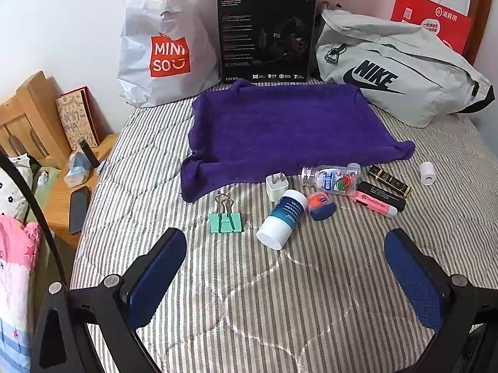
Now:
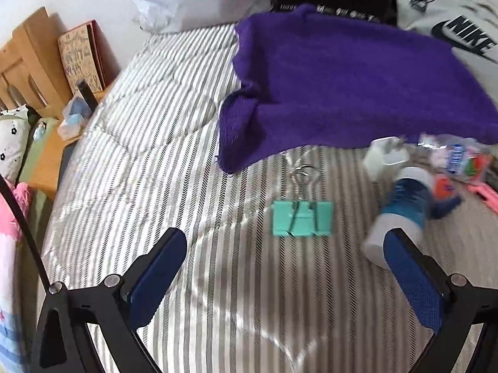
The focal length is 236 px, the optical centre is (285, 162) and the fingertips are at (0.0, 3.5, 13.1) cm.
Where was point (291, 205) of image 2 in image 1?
[218, 215]
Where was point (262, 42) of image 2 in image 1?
[210, 117]
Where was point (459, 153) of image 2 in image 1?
[329, 176]
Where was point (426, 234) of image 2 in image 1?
[307, 230]
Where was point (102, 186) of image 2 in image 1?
[117, 214]
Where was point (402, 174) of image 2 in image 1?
[283, 194]
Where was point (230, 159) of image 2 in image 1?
[188, 195]
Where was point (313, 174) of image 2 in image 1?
[234, 199]
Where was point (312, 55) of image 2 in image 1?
[244, 121]
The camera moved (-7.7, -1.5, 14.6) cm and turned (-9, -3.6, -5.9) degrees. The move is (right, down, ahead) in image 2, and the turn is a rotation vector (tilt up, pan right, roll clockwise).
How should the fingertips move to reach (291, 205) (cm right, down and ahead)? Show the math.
In image 1: (218, 215)
Lens distortion: too large to triangulate
Depth by eye ~ 16.2 cm
Right of the camera = (x - centre x) * depth / focal length = (291 - 285) * 16.2 / 236 = 0.4 cm
Down from the camera = (y - centre y) * depth / focal length = (205 - 162) * 16.2 / 236 = 3.0 cm
Offset = (right, down, depth) - fingertips = (0.4, 3.0, 16.2) - (0.0, 3.5, 13.1) = (0.4, -0.5, 3.1) cm
Would closing now pinch that exact spot? no
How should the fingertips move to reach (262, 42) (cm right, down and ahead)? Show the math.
In image 1: (210, 117)
Lens distortion: too large to triangulate
Depth by eye ~ 27.7 cm
Right of the camera ~ -3.0 cm
Down from the camera ~ -15.5 cm
Offset = (right, down, depth) - fingertips = (-3.0, -15.5, 27.7) - (0.0, 3.5, 13.1) = (-3.0, -19.0, 14.6) cm
Would closing now pinch that exact spot? no
